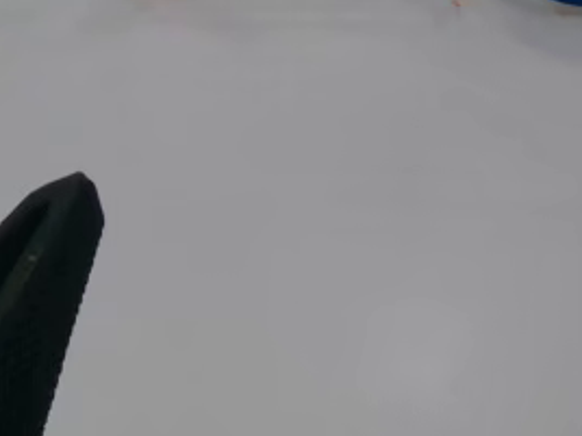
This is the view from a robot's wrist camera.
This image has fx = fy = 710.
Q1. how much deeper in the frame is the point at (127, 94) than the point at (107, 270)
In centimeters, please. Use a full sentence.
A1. Relative to the point at (107, 270), the point at (127, 94) is further back by 10.4 cm.

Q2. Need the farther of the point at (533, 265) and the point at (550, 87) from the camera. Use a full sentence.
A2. Comparing how far the point at (533, 265) and the point at (550, 87) are from the camera, the farther is the point at (550, 87).

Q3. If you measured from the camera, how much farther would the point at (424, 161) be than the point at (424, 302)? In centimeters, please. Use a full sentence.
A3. Along the optical axis, the point at (424, 161) lies beyond the point at (424, 302) by 7.0 cm.

